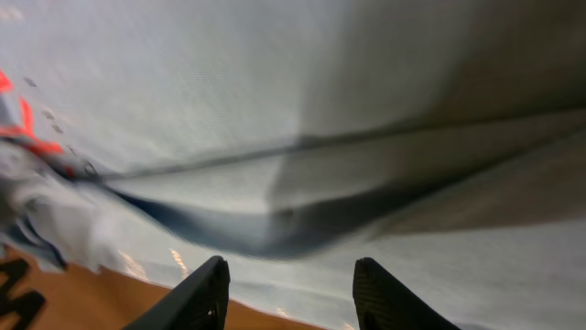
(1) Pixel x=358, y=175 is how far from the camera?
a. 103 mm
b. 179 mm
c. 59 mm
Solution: a
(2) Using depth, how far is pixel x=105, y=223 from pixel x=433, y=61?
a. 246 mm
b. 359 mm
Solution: a
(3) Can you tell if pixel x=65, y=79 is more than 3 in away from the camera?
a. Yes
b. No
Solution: a
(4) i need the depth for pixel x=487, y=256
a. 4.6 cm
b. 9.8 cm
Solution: b
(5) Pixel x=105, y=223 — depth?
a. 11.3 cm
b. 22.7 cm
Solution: b
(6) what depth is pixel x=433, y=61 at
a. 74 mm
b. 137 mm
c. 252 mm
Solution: a
